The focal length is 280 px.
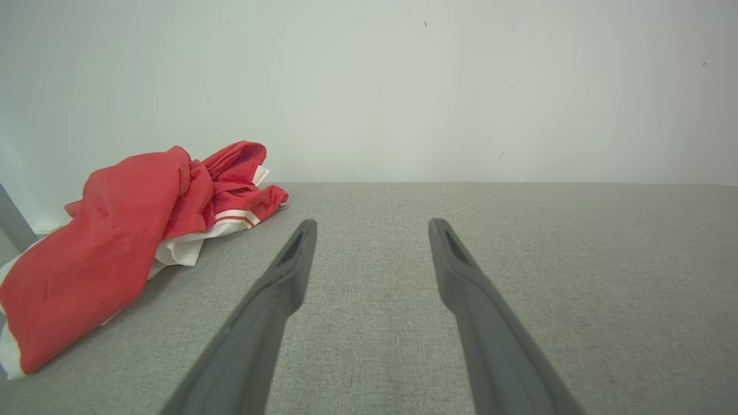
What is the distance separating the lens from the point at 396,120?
59.5 cm

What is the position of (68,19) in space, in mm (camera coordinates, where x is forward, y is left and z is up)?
(515, 605, 405)

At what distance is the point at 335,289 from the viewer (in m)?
0.260

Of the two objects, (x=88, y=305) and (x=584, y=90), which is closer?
(x=88, y=305)

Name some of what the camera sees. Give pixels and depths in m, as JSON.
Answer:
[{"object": "garment", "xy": [116, 248], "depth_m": 0.233}]

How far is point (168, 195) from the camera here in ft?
0.890

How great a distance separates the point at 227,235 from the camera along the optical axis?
13.56 inches

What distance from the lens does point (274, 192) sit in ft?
1.237

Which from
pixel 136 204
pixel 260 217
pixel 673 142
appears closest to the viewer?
pixel 136 204

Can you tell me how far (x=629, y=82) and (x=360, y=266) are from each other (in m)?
0.678

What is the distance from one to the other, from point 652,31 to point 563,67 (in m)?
0.172

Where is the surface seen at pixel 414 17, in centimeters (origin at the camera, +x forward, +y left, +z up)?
(50.6, -8.3, 37.4)

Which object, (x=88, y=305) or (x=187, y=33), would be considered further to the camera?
(x=187, y=33)

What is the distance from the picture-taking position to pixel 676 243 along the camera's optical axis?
0.300 metres

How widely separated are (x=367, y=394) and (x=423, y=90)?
54.8 centimetres

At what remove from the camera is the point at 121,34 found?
0.531m

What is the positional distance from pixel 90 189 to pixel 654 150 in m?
0.986

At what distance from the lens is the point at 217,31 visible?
0.527m
